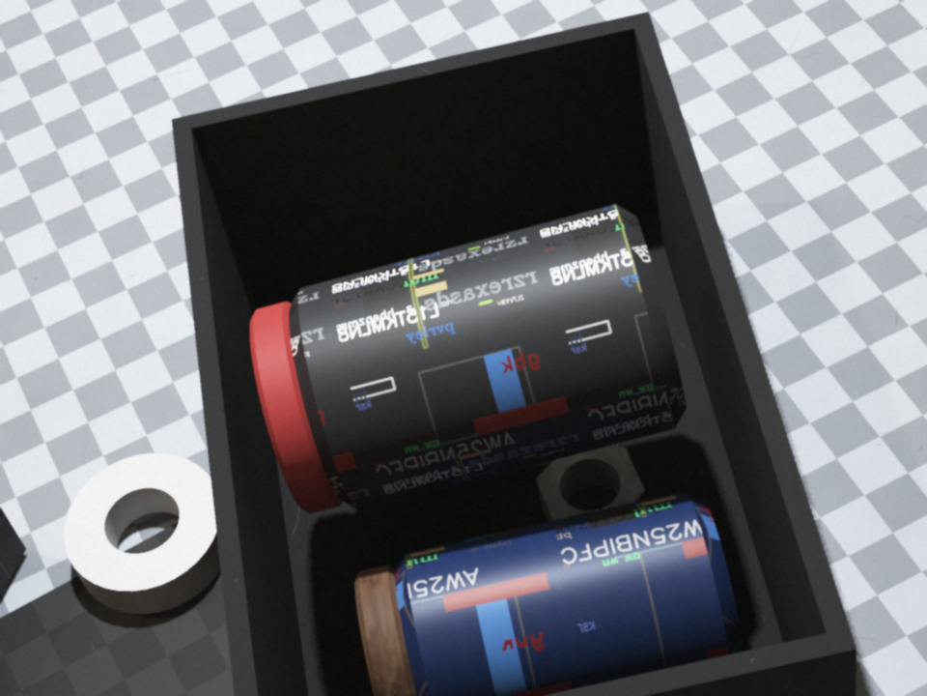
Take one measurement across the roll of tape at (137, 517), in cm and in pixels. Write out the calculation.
Real size ~ 6.8 cm
Endpoints: (131, 457), (148, 613)
Size in pixels = sqrt((148 - 131)**2 + (613 - 457)**2) = 157 px
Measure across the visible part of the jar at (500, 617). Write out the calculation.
Real size ~ 13.3 cm
Endpoints: (364, 648), (726, 568)
Size in pixels = sqrt((726 - 364)**2 + (648 - 568)**2) = 371 px
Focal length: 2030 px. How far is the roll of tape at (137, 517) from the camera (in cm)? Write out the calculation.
Depth = focal length * real size / size in pixels = 2030 * 6.8 / 157 = 87.9 cm
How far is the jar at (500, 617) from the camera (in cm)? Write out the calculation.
Depth = focal length * real size / size in pixels = 2030 * 13.3 / 371 = 72.8 cm
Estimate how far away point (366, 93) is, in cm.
82.8
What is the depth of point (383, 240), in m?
0.900
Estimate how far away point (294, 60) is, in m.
1.017
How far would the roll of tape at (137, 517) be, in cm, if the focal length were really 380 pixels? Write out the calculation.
Depth = focal length * real size / size in pixels = 380 * 6.8 / 157 = 16.5 cm
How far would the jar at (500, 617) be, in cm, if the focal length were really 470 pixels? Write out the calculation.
Depth = focal length * real size / size in pixels = 470 * 13.3 / 371 = 16.8 cm
